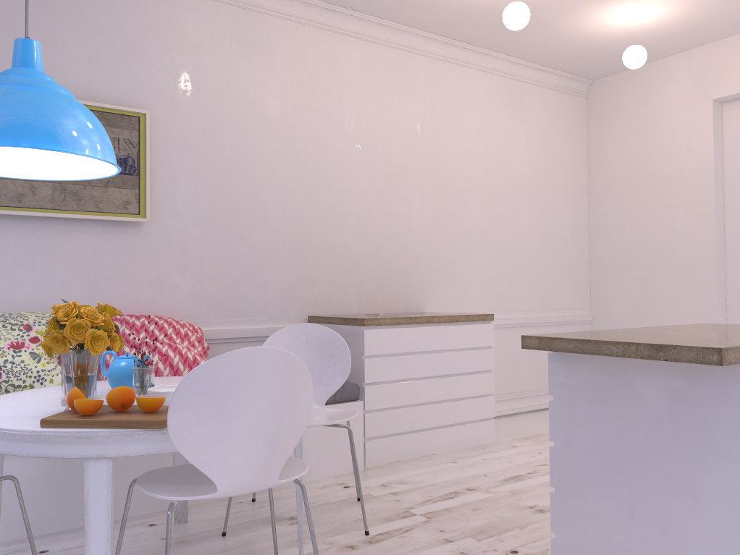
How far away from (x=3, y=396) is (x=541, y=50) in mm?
4540

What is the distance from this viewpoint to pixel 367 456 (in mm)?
3638

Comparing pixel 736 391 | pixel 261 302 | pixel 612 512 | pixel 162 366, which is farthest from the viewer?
pixel 261 302

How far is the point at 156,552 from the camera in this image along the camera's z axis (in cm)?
246

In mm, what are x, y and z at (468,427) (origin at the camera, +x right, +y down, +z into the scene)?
(624, 953, 4082)

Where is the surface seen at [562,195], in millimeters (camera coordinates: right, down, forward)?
(1719, -732, 5743)

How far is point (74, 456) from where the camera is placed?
172 centimetres

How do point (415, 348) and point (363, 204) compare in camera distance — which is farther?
point (363, 204)

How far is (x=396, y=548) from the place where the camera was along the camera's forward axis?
2.47m

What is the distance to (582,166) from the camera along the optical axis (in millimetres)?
5917

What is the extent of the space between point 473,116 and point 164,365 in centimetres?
320

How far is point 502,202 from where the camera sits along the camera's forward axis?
5.31 m

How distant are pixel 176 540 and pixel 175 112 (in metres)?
2.37

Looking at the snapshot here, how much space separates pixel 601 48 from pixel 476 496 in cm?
380

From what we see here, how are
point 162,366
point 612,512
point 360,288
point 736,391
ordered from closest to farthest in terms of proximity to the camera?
point 736,391, point 612,512, point 162,366, point 360,288

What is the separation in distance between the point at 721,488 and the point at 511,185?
3.90 meters

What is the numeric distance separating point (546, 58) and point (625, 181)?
4.20ft

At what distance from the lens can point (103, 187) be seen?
3.47 m

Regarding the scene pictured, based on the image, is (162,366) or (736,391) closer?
(736,391)

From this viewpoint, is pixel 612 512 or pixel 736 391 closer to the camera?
pixel 736 391

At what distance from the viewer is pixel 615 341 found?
6.03 ft

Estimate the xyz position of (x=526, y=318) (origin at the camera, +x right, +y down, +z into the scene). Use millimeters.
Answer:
(1312, 347, 5398)

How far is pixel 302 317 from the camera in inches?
166
